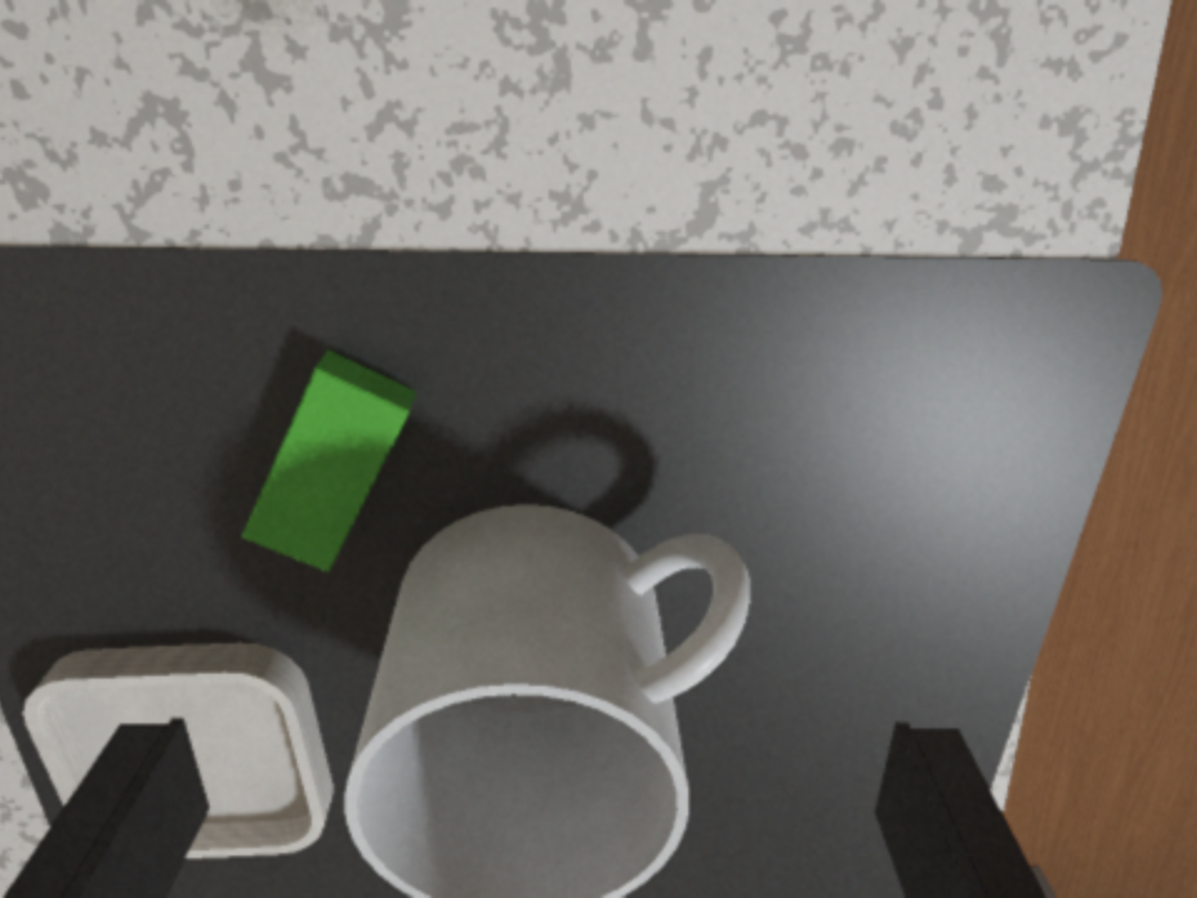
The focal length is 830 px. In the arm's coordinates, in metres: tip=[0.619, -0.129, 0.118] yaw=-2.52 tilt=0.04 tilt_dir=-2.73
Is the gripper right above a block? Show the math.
Block: at (327, 460)
Where the gripper would land: (550, 326)
Offset right in the image ≈ -0.066 m
Offset up in the image ≈ -0.036 m
Image right, in the arm's axes = (cos(yaw), sin(yaw)) = (cos(-2.52), sin(-2.52)) = (-0.813, -0.582)
Image up, in the arm's axes = (-sin(yaw), cos(yaw)) = (0.582, -0.813)
Move = offset right * image right + offset up * image up = -0.066 * (-0.813, -0.582) + (-0.036) * (0.582, -0.813) = (0.033, 0.068) m
Target = tip + move = (0.619, -0.129) + (0.033, 0.068) = (0.652, -0.061) m
Distance to move = sqrt(0.033^2 + 0.068^2) = 0.076 m
Lined up (within 0.02 m)? 0.076 >= 0.02, so no
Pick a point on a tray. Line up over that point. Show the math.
Tray: at (218, 727)
Where the gripper would land: (550, 326)
Offset right in the image ≈ -0.126 m
Offset up in the image ≈ -0.156 m
Image right, in the arm's axes = (cos(yaw), sin(yaw)) = (cos(-2.52), sin(-2.52)) = (-0.813, -0.582)
Image up, in the arm's axes = (-sin(yaw), cos(yaw)) = (0.582, -0.813)
Move = offset right * image right + offset up * image up = -0.126 * (-0.813, -0.582) + (-0.156) * (0.582, -0.813) = (0.012, 0.200) m
Target = tip + move = (0.619, -0.129) + (0.012, 0.200) = (0.631, 0.071) m
Distance to move = sqrt(0.012^2 + 0.200^2) = 0.200 m
Already lined up (within 0.02 m)? 0.200 >= 0.02, so no
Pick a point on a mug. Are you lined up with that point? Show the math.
Mug: at (522, 757)
Where the gripper would land: (550, 326)
Offset right in the image ≈ -0.013 m
Offset up in the image ≈ -0.150 m
Image right, in the arm's axes = (cos(yaw), sin(yaw)) = (cos(-2.52), sin(-2.52)) = (-0.813, -0.582)
Image up, in the arm's axes = (-sin(yaw), cos(yaw)) = (0.582, -0.813)
Move = offset right * image right + offset up * image up = -0.013 * (-0.813, -0.582) + (-0.150) * (0.582, -0.813) = (-0.077, 0.130) m
Target = tip + move = (0.619, -0.129) + (-0.077, 0.130) = (0.542, 0.001) m
Distance to move = sqrt((-0.077)^2 + 0.130^2) = 0.151 m
Lined up (within 0.02 m)? 0.151 >= 0.02, so no
